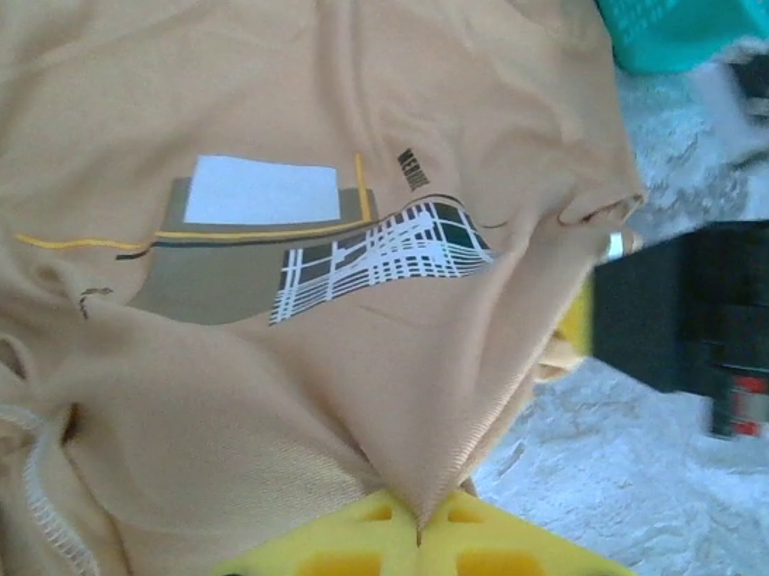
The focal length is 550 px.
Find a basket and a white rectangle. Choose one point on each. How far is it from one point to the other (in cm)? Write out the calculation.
Basket: pixel (685, 16), depth ~ 34.0 cm
White rectangle: pixel (262, 192), depth ~ 25.3 cm
Gap across the image ~ 27.1 cm
Depth gap = 34.0 - 25.3 = 8.7 cm
Distance = sqrt(gap across the image**2 + depth gap**2) = sqrt(27.1**2 + 8.7**2) = 28.5 cm
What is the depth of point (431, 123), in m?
0.304
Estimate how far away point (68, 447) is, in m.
0.186
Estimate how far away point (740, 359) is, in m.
0.168
